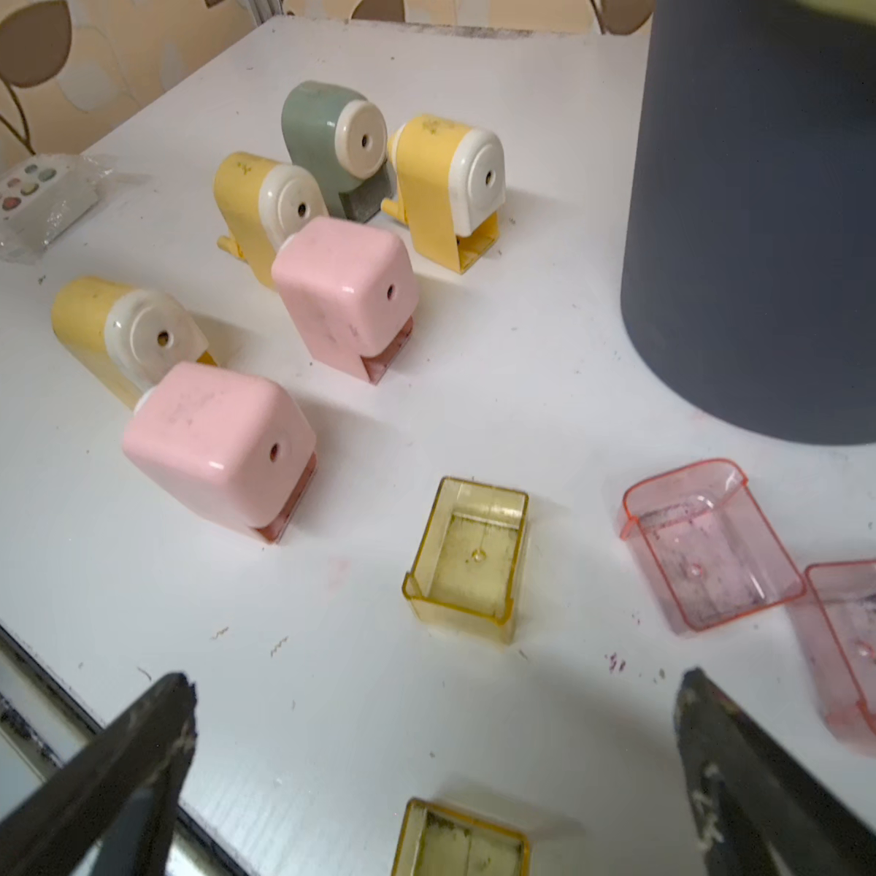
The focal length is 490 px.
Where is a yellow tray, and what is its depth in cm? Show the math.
Pixel: (459, 842)
Edges: (400, 837), (527, 837)
Span in pixels = 527 − 400 = 127 px
Physical span ≈ 4.8 cm
Depth = focal length × physical span ÷ span in pixels = 490 × 4.8 ÷ 127 = 18.5 cm
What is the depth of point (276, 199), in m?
0.313
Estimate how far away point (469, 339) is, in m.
0.329
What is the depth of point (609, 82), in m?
0.497
